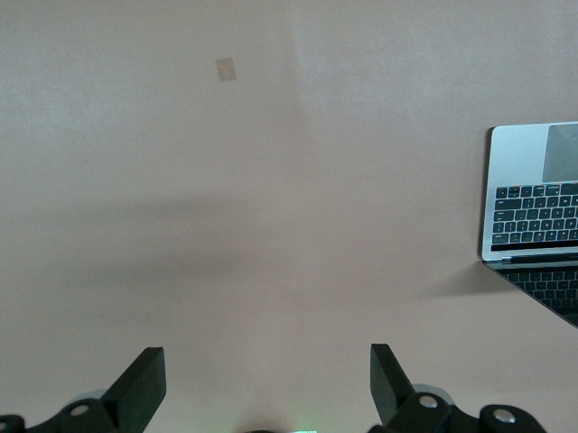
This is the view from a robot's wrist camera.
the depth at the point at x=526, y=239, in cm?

I'd say 55.1 cm.

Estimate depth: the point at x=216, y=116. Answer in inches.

Approximately 20.1 in.

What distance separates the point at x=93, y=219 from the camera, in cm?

The depth is 55.1 cm.

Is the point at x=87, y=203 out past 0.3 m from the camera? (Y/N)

Y

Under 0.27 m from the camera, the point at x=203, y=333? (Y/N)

N

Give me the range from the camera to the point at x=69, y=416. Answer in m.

The camera is 0.100 m from the point at x=69, y=416.

